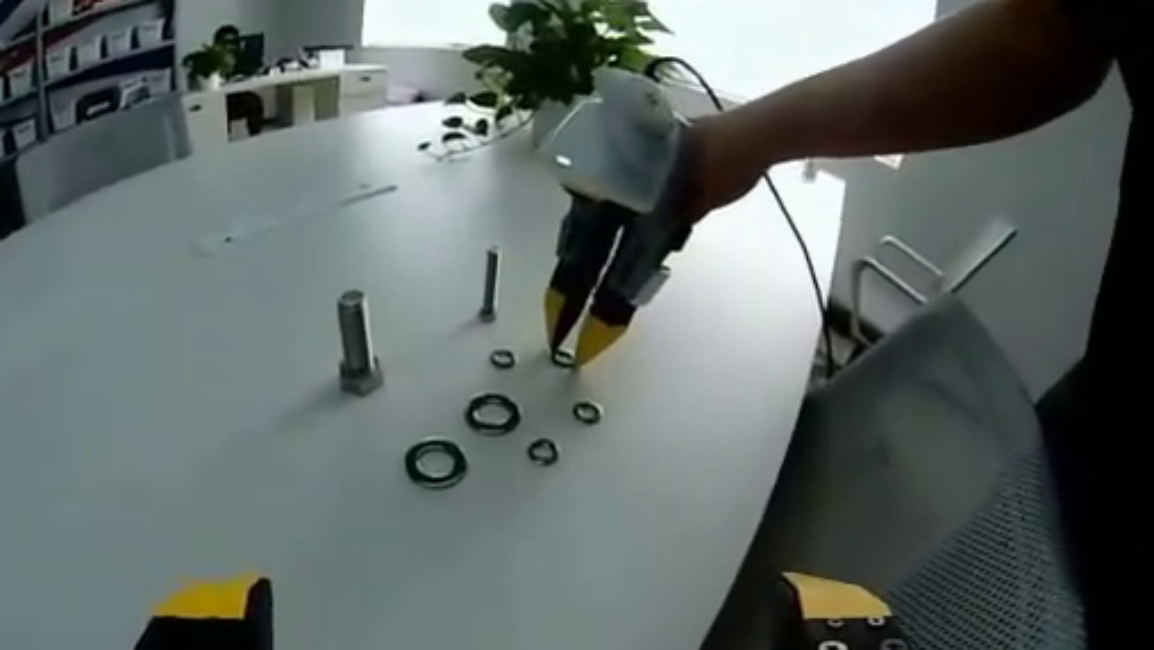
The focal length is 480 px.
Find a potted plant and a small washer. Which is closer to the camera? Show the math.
Potted plant: at (539, 71), depth ~ 73.7 cm
Small washer: at (428, 446), depth ~ 27.8 cm
Compare the depths: 27.8 < 73.7
Closer to the camera: small washer
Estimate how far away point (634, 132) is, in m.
0.221
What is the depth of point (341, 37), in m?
3.227
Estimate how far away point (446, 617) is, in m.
0.200
